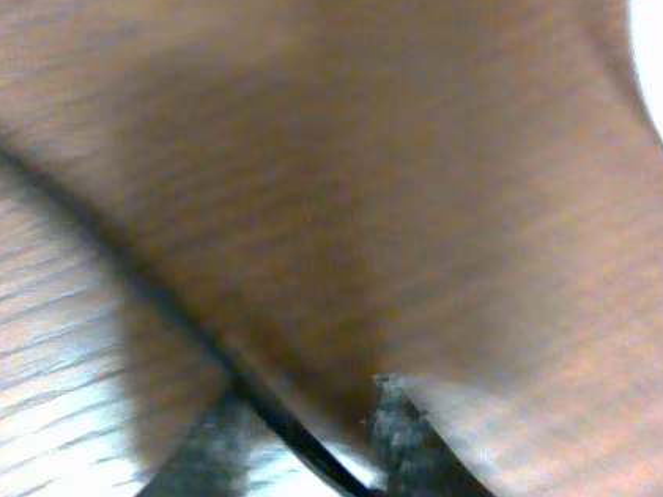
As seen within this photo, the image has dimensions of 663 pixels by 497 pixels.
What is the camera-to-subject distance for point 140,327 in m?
0.093

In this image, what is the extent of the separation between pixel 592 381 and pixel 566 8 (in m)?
0.070

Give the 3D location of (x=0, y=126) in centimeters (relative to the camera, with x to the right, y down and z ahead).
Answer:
(-5.8, -2.2, 8.6)

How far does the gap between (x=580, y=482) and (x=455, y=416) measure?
3.0 cm

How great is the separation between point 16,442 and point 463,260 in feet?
0.300

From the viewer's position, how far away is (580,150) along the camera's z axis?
0.097m

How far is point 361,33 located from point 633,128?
0.173 feet

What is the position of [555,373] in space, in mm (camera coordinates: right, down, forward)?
(43, 24, 101)

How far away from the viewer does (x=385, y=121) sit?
0.303ft

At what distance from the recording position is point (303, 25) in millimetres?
89

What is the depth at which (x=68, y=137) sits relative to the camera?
87 mm

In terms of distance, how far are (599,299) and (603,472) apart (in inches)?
1.40

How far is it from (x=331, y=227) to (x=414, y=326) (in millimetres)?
25

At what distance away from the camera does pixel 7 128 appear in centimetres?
8.6

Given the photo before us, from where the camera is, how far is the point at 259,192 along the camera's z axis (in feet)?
0.300

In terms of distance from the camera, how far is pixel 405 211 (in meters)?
0.095

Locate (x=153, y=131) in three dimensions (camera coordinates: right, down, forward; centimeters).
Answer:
(-3.2, -2.1, 8.9)

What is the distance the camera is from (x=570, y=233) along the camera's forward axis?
0.098 m
